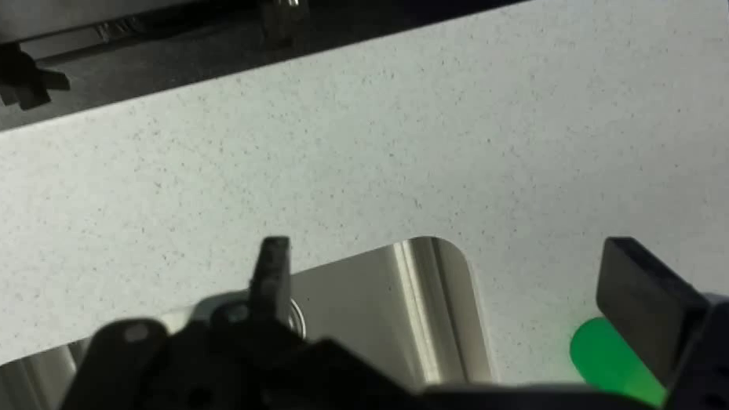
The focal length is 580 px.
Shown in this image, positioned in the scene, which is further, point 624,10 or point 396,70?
point 624,10

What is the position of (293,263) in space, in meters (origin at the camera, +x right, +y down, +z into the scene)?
(-0.053, 0.043, 0.425)

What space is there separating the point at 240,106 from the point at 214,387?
30.4 cm

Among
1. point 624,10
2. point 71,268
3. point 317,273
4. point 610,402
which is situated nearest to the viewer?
point 610,402

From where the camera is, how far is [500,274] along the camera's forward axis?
46.7 centimetres

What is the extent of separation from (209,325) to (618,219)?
17.29 inches

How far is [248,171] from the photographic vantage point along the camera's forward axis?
0.404m

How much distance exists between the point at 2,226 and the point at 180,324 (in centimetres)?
13.6

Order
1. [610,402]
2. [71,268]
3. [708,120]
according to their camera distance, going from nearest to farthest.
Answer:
[610,402] < [71,268] < [708,120]

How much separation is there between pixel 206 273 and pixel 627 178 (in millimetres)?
340

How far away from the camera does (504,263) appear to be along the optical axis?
1.528 feet

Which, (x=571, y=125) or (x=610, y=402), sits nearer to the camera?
(x=610, y=402)

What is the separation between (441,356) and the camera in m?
0.609

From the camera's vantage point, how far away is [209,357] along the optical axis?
11.2cm

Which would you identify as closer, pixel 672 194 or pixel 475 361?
pixel 672 194

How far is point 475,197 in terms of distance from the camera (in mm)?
449

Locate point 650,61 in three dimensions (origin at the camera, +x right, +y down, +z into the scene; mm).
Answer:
(224, -113, 462)

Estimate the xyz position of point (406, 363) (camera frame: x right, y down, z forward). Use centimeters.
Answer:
(4.4, 17.0, 62.7)

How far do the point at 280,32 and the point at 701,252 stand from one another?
39.5 centimetres

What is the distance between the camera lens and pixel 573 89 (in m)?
0.451

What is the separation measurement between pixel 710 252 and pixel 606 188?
0.118 meters

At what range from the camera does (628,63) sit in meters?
0.457

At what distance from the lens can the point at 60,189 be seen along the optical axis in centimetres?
37.6
